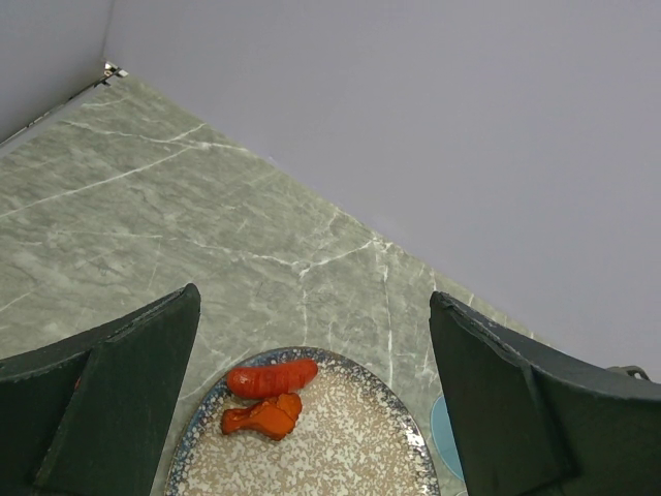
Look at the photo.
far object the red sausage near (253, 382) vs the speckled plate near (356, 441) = the speckled plate
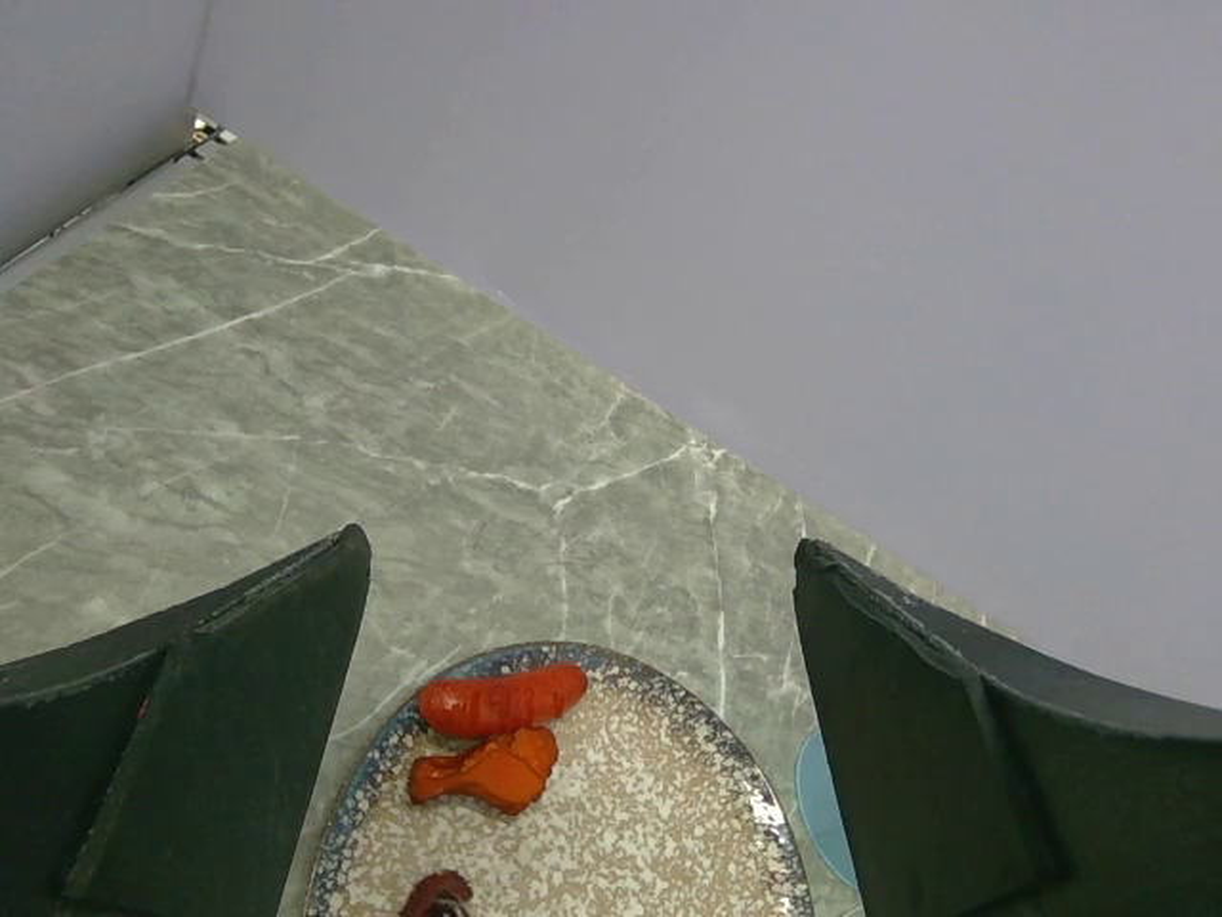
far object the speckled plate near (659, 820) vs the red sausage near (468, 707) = the speckled plate
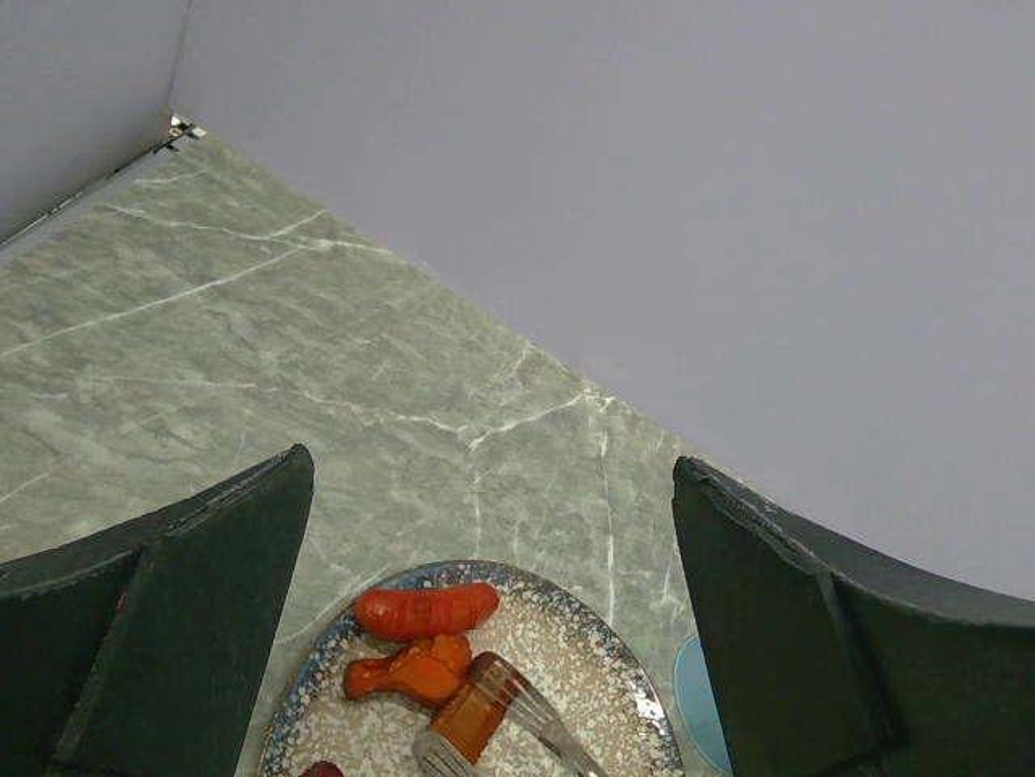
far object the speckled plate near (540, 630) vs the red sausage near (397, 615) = the speckled plate
